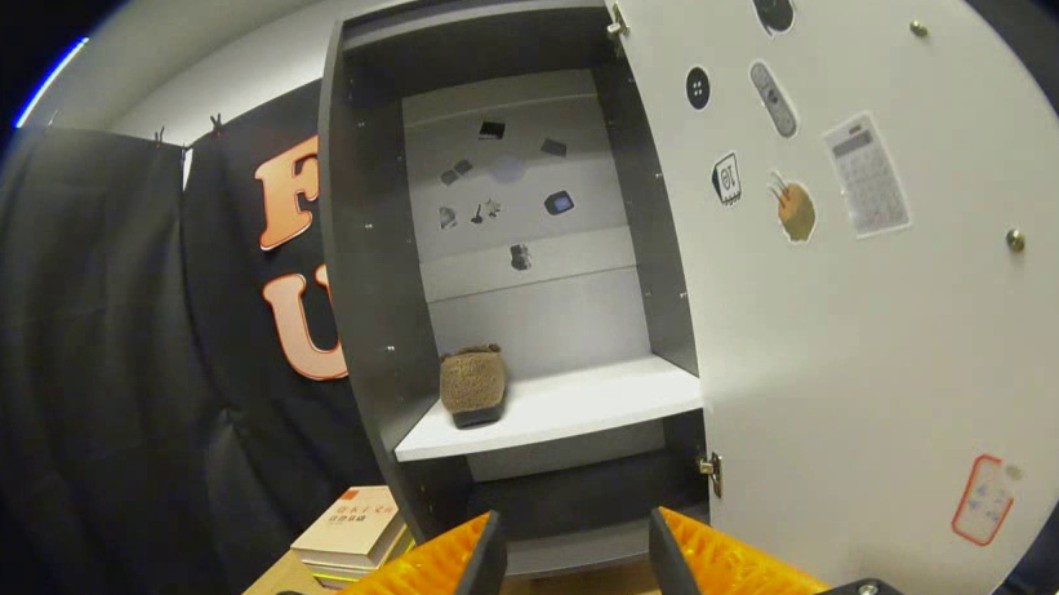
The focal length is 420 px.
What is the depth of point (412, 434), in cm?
44.1
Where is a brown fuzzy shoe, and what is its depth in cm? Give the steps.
Location: (471, 368)
Edge pixels: (440, 391), (506, 380)
Size in the image = sqrt((506 - 440)**2 + (391 - 380)**2) = 67 px
Real size ~ 7.2 cm
Distance = focal length * real size / size in the image = 420 * 7.2 / 67 = 45.1 cm
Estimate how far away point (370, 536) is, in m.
0.505
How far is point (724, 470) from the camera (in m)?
0.365
